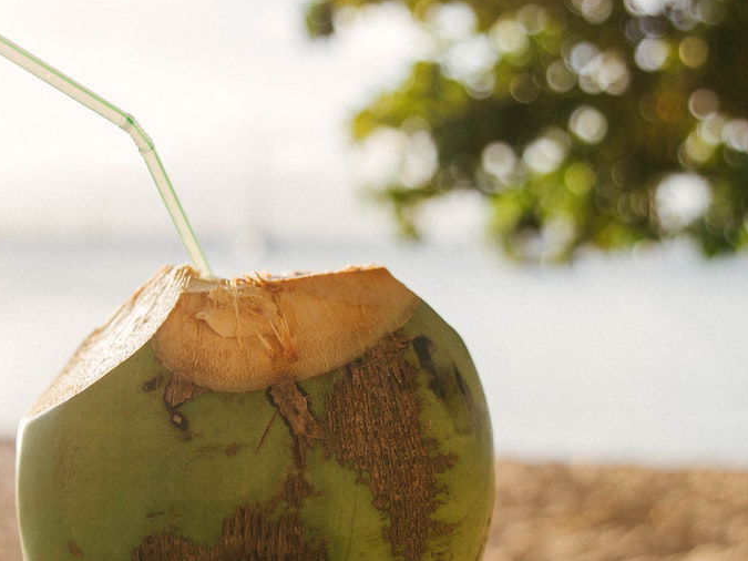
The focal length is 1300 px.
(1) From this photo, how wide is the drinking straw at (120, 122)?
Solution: 5 millimetres
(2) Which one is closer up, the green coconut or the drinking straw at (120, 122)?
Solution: the green coconut
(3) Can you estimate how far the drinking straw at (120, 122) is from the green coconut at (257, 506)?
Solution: 156 millimetres
